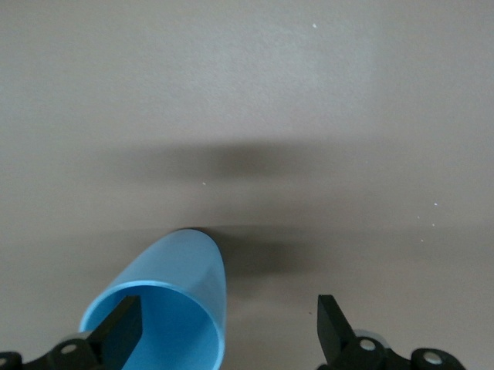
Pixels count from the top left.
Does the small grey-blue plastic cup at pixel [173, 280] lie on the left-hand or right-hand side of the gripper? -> left
